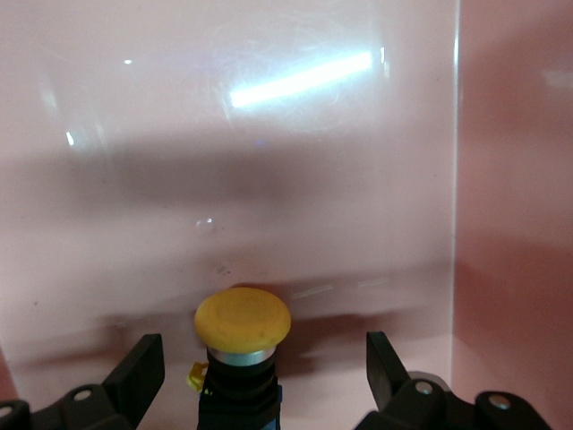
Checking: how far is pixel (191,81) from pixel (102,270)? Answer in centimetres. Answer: 9.5 cm
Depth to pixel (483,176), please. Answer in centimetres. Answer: 12.8 cm
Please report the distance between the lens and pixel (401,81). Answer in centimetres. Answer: 14.1 cm
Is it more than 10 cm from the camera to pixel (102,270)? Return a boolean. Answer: true
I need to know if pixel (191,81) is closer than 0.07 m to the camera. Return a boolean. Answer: false
